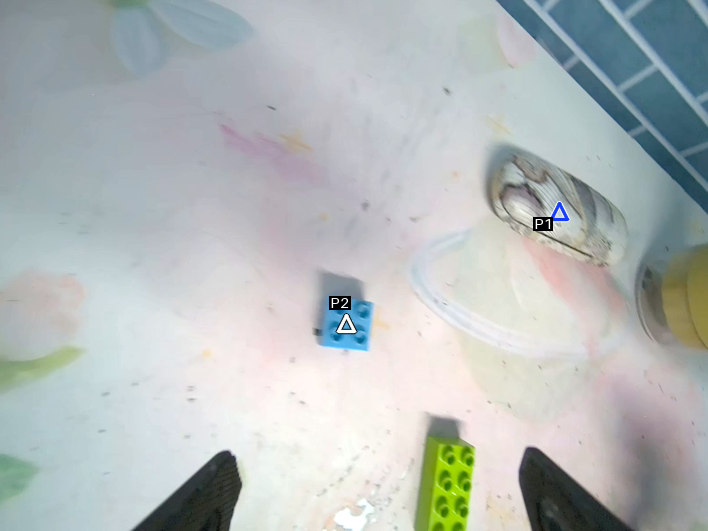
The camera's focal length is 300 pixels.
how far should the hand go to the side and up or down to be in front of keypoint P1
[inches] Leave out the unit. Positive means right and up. 6.2, 1.0
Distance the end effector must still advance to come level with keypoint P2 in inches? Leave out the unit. 4.2
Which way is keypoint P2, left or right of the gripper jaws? left
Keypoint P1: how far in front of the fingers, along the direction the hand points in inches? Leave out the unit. 7.6
